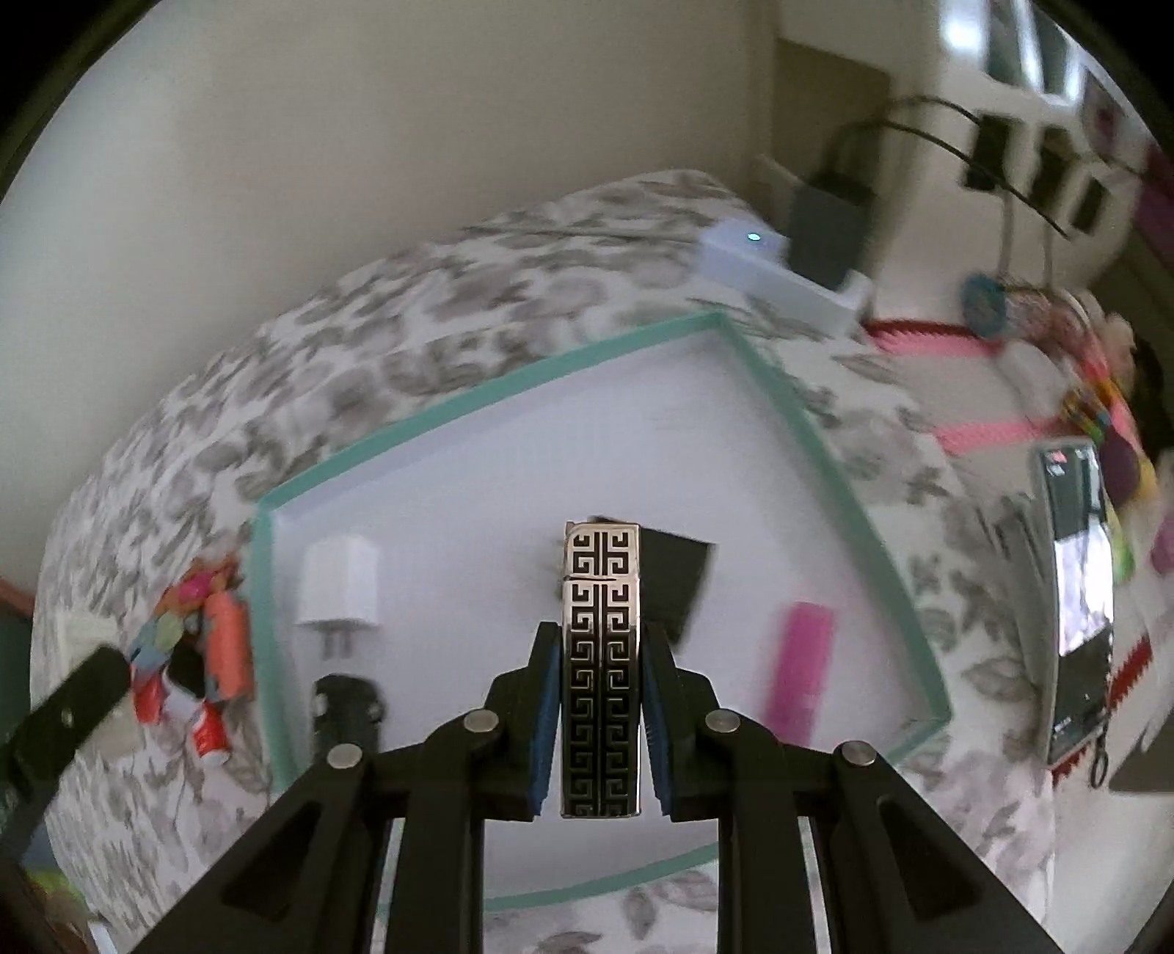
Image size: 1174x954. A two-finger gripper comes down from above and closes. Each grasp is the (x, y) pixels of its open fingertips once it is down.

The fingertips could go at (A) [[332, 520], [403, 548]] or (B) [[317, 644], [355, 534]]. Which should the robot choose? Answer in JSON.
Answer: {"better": "B", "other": "slips"}

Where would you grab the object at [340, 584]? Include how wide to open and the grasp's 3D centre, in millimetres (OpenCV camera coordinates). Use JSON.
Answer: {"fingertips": [[324, 670], [343, 522]], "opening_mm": 83, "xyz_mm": [-139, 40, 208]}

